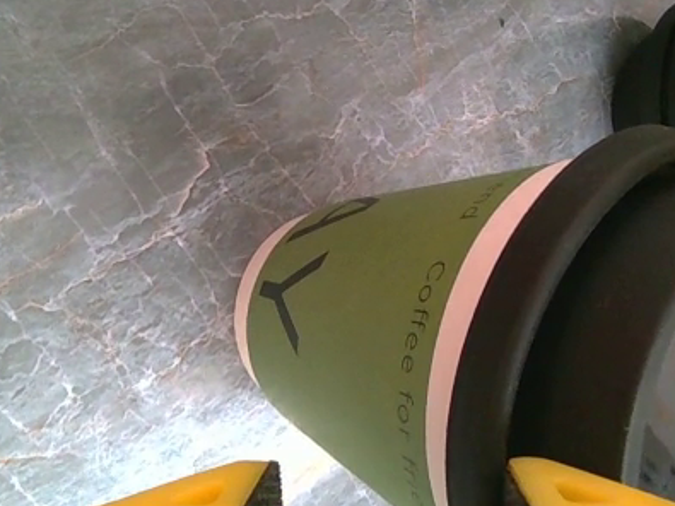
**Want the black lid located at column 573, row 327 farther from the image centre? Push it from which side, right or left?**
Left

**If every pixel's x is replaced by image width minus x, does the dark green takeout coffee cup located at column 351, row 344 then sit to the right or left of the black lid located at column 573, row 327?**
Right

